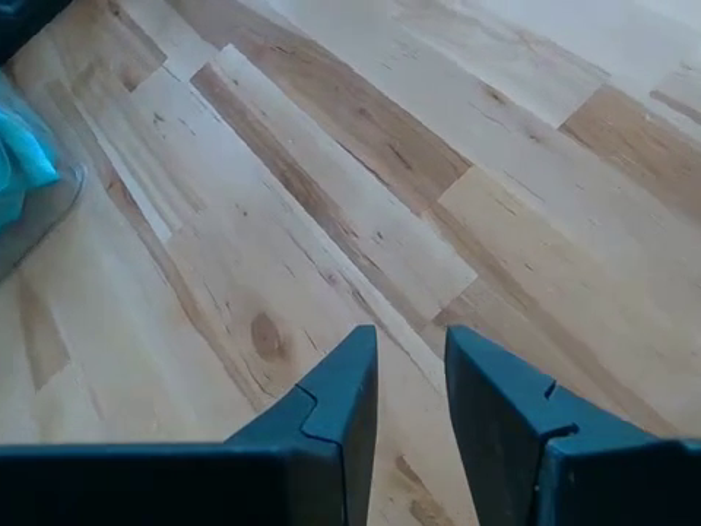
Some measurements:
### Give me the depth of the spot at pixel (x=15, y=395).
The camera is 12.9 inches from the spot at pixel (x=15, y=395).

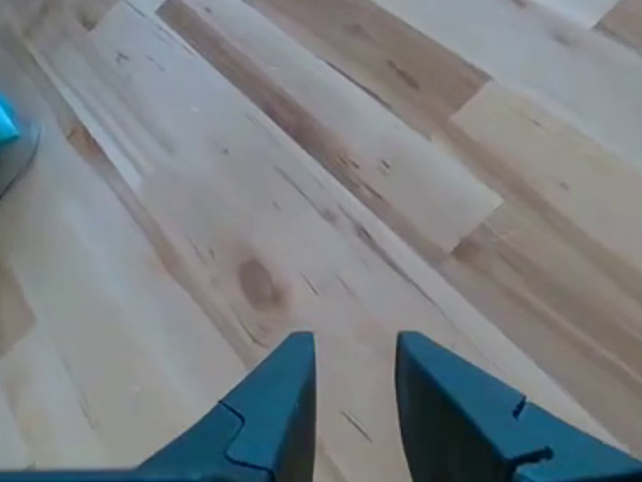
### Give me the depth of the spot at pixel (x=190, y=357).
The camera is 11.0 inches from the spot at pixel (x=190, y=357).

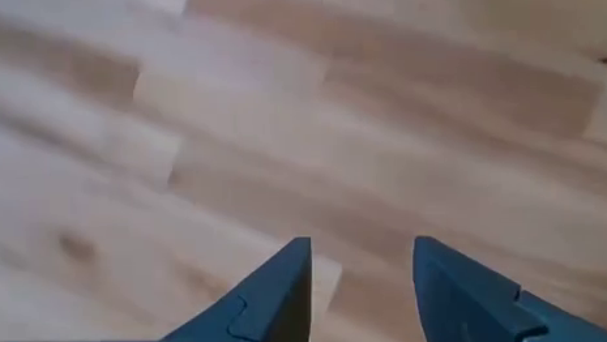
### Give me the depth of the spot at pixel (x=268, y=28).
The camera is 11.9 inches from the spot at pixel (x=268, y=28).

